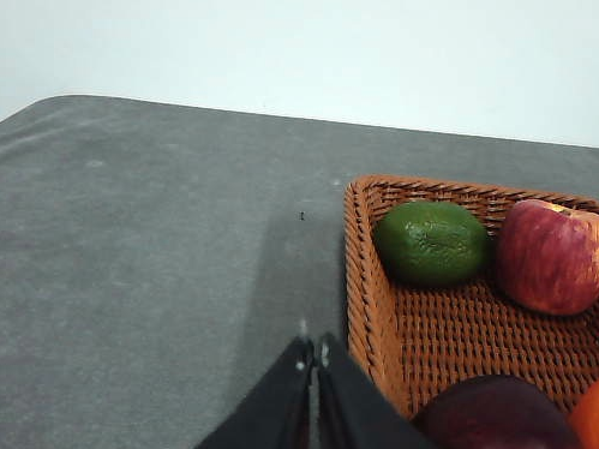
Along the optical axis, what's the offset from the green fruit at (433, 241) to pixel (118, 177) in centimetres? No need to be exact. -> 17 cm behind.
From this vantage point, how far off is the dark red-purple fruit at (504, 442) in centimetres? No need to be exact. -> It's about 19 cm away.
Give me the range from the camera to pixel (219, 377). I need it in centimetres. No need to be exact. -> Close to 30 cm.
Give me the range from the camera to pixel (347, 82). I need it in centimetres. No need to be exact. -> The depth is 71 cm.
